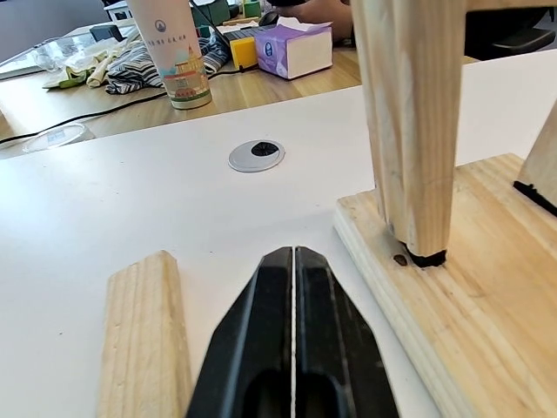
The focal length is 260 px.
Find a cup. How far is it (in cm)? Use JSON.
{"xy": [175, 52], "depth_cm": 36.8}
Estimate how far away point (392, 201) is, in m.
0.121
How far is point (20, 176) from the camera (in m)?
0.294
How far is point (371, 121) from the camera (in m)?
0.112
